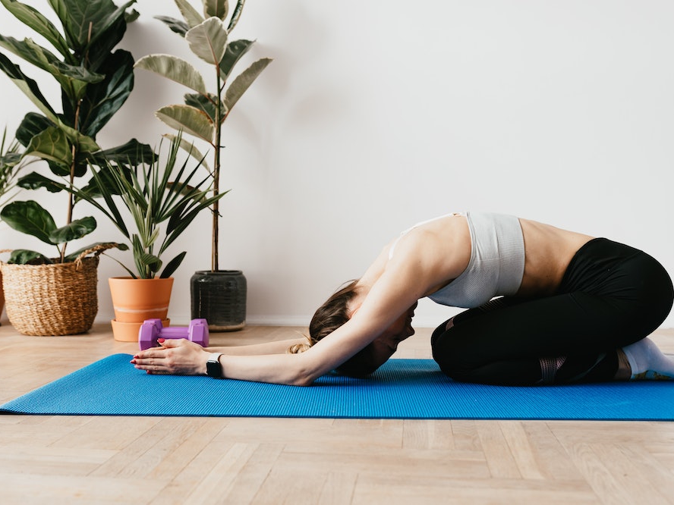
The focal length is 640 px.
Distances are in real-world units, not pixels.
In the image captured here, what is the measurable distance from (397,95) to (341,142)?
15.9 inches

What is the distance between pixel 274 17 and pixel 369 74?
0.62 meters

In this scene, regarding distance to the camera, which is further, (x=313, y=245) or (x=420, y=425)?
(x=313, y=245)

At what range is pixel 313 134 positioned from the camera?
11.8ft

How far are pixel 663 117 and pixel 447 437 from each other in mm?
2794

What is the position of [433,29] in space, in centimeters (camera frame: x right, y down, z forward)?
(53, -122, 351)

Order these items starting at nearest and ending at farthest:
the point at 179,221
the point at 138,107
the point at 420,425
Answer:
the point at 420,425 → the point at 179,221 → the point at 138,107

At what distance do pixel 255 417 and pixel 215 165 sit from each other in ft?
6.80

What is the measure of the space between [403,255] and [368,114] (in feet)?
6.68

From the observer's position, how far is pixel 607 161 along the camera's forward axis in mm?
3455

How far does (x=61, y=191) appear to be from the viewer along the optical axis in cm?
367

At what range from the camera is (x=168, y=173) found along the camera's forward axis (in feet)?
9.85

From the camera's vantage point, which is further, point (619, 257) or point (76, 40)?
point (76, 40)

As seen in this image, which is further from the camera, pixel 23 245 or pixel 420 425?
pixel 23 245

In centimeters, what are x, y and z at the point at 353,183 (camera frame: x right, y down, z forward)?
(9, -38, 356)

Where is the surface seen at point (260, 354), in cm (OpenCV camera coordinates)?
(-25, 34, 211)

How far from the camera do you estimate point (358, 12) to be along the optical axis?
11.6 ft

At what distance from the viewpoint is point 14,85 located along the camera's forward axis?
12.3ft

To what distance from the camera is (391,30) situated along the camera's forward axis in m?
3.53

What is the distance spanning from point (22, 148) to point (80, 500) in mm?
3178

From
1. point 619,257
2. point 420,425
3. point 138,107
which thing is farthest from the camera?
point 138,107

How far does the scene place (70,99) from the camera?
339cm

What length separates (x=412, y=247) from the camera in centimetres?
167
